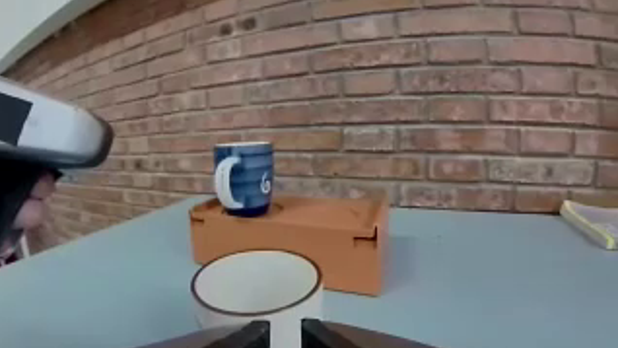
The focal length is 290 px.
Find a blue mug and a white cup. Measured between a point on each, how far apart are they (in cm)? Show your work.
Blue mug: pixel (245, 164), depth ≈ 33.8 cm
White cup: pixel (222, 284), depth ≈ 18.4 cm
Difference in the image plane ≈ 8.7 cm
Depth difference = 33.8 - 18.4 = 15.4 cm
Total distance = √(difference in the image plane² + depth difference²) = √(8.7² + 15.4²) = 17.7 cm
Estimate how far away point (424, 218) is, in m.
0.513
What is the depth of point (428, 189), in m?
0.559
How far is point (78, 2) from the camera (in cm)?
80.0
